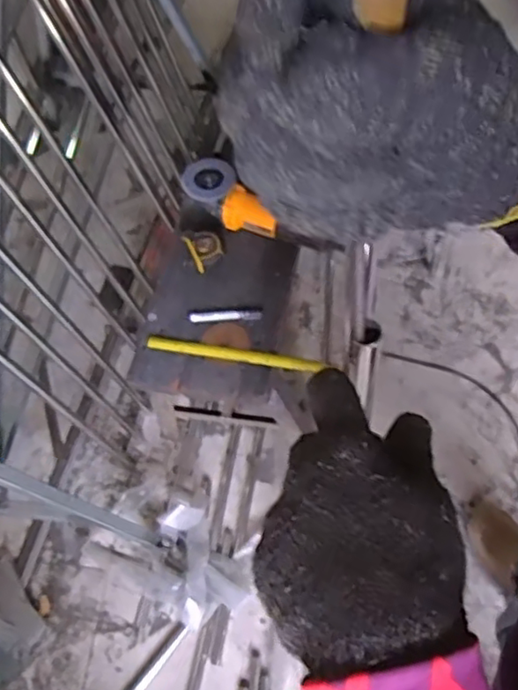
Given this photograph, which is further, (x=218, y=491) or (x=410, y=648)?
(x=218, y=491)

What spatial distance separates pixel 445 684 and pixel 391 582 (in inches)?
1.59

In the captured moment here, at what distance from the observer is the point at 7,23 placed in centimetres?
169.0

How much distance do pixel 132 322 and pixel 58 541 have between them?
519 mm

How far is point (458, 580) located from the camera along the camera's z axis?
9.98 inches

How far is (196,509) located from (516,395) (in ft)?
2.46

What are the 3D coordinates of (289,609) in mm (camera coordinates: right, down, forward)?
(13, 115, 272)

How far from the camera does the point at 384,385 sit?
143.3cm

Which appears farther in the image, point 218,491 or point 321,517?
point 218,491

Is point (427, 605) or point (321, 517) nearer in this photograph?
point (427, 605)

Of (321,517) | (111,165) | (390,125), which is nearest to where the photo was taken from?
(390,125)

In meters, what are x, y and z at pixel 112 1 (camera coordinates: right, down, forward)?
(-0.291, -0.687, 1.352)

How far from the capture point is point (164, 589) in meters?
1.27

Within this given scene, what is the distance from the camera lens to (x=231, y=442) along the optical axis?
1.45 metres

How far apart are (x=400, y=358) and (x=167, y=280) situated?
590mm

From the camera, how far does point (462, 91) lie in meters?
0.18

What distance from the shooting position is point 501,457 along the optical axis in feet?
4.38

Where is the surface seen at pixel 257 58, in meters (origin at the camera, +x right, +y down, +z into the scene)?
(0.000, -0.082, 0.191)

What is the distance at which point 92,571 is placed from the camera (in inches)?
51.53

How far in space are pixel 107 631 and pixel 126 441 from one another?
15.56 inches

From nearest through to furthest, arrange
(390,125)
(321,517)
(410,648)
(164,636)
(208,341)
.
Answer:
(390,125), (410,648), (321,517), (208,341), (164,636)

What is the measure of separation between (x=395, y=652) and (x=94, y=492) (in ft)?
4.08

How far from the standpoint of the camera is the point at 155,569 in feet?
4.24
